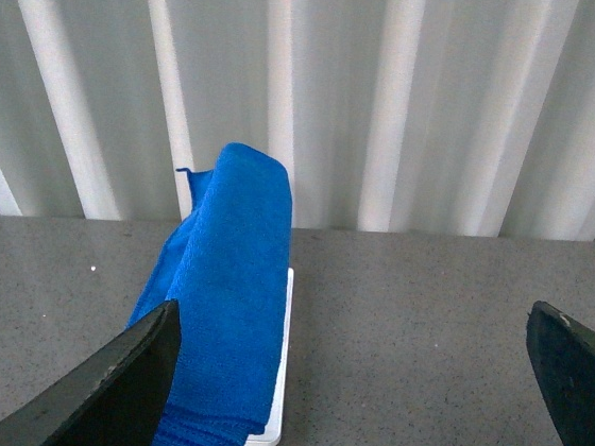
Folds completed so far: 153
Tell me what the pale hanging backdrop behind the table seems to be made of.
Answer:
It seems to be made of fabric, hanging in folds like a curtain.
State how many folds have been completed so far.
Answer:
153 folds
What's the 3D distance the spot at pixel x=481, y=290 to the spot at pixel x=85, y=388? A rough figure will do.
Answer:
0.56 metres
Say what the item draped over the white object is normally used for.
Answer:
Drying or wiping things
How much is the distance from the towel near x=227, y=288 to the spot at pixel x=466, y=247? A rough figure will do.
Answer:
0.46 metres
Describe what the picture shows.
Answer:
A blue cloth is draped over a white object on a dark grey surface, with a pale curtain behind and two dark gripper fingers at the edges.
